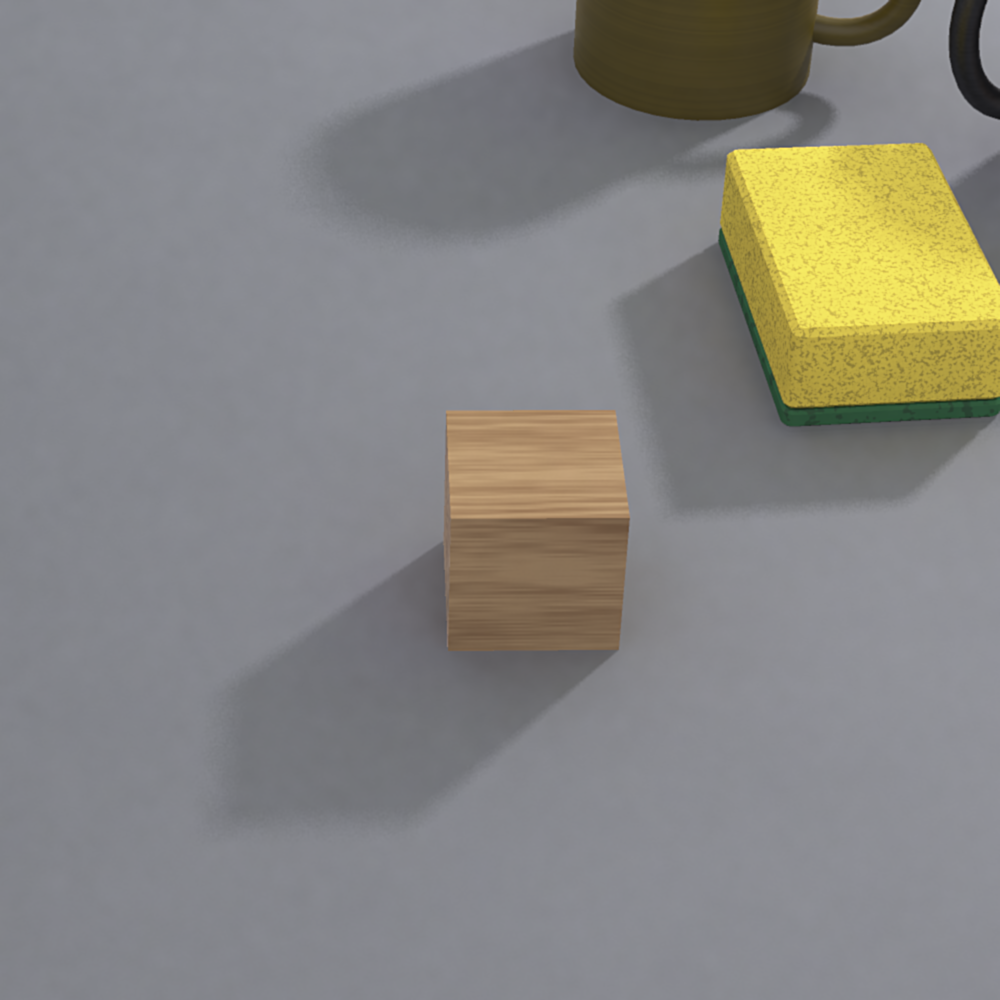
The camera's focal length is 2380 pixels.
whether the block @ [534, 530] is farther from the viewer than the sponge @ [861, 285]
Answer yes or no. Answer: no
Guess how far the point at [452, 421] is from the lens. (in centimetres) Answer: 62.0 centimetres
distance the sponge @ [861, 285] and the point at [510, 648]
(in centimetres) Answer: 16.2 centimetres
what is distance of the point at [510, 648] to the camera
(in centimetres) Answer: 61.8 centimetres
